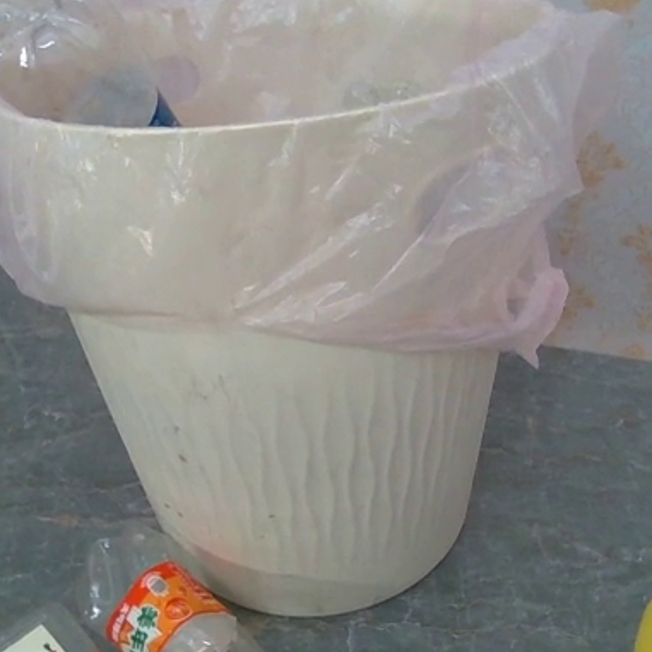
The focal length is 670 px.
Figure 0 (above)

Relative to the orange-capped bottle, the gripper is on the right.
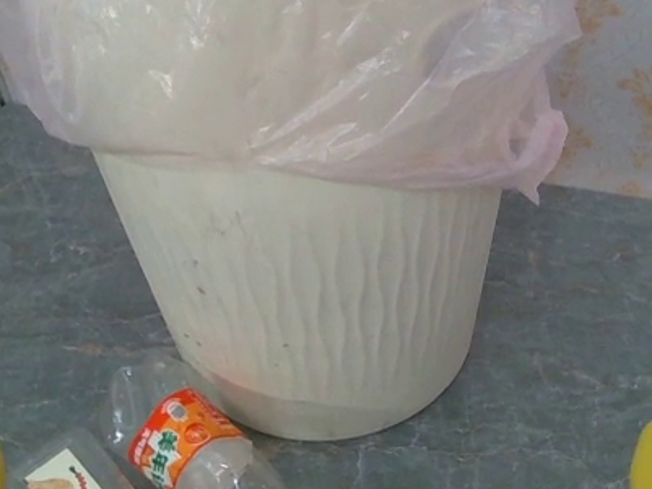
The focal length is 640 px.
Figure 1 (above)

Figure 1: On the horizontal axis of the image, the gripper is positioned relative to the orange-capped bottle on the right.
